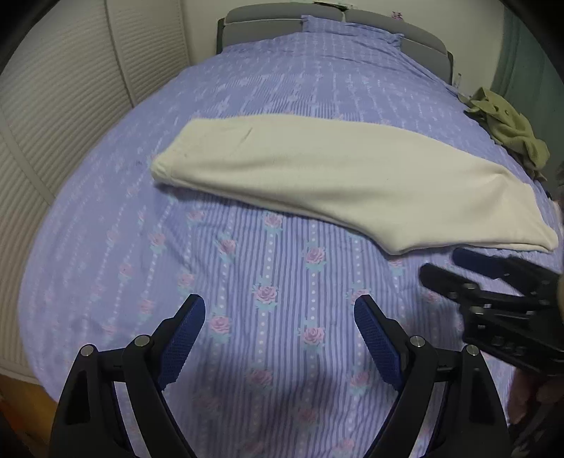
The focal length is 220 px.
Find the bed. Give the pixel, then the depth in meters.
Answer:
[282,317], 0.203 meters

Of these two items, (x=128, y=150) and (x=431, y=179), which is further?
(x=128, y=150)

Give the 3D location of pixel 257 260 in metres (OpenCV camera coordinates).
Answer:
(-0.024, 0.022, 0.232)

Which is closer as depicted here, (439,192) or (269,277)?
(269,277)

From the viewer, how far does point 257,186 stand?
0.250 m

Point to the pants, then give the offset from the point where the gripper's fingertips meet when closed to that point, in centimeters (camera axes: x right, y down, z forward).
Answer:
(317, 173), offset (5.0, -12.3, 14.2)

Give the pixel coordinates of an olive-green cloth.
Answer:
(511,130)

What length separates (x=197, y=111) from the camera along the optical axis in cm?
41.5

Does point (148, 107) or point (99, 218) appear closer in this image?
point (99, 218)

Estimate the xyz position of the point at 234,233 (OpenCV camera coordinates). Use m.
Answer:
(-0.053, -0.008, 0.249)

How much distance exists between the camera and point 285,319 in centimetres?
20.2

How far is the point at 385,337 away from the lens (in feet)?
0.245

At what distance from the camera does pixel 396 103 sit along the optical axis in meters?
0.443

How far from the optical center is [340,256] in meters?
0.232

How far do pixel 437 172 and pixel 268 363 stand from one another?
390 mm

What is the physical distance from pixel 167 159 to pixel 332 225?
0.796ft

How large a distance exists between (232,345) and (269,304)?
5.6 cm

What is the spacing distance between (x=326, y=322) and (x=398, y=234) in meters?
0.123

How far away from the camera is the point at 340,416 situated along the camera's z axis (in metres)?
0.155

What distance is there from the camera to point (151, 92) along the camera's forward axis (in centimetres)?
114.7
